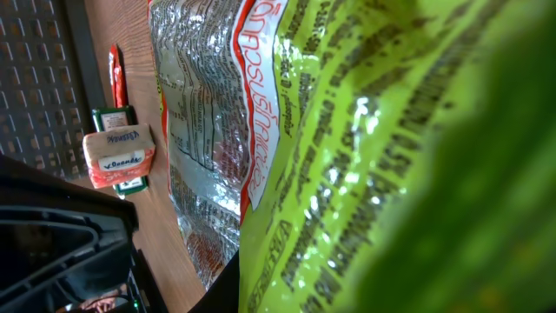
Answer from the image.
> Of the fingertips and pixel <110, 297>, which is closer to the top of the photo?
The fingertips.
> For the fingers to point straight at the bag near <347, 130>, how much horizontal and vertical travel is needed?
12 millimeters right and 55 millimeters up.
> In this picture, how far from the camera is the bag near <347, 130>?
~47 millimeters.
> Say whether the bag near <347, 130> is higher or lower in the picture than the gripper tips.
Higher.
